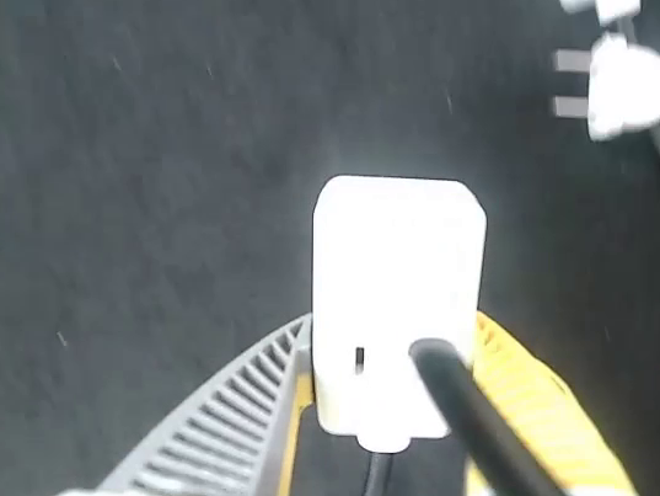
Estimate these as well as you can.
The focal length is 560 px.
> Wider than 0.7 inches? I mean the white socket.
Yes
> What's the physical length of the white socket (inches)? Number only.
2.2
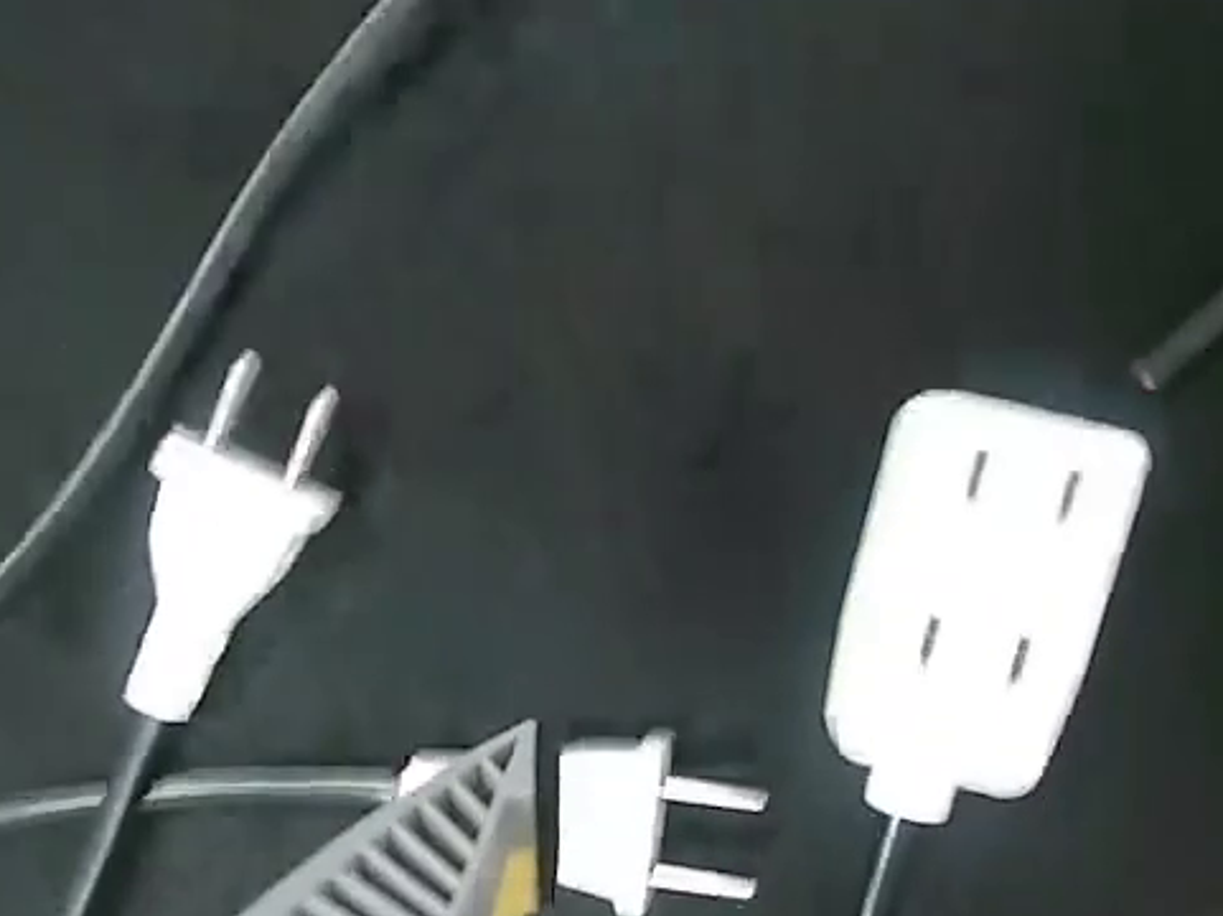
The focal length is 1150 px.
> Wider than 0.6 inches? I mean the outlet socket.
Yes
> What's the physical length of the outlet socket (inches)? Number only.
2.2
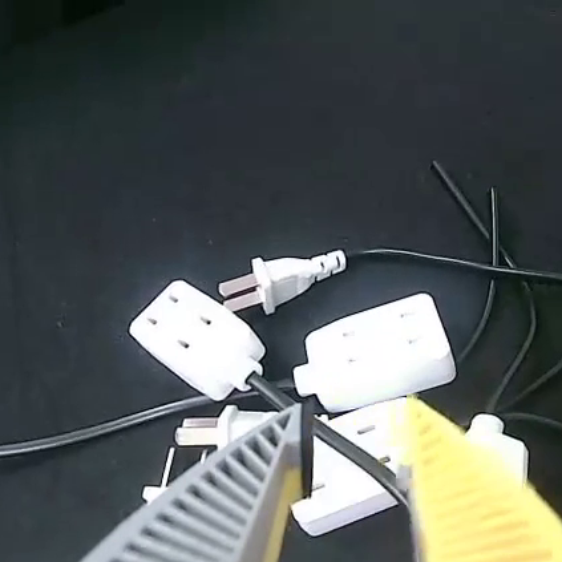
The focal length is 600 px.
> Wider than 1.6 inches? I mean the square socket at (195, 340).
No
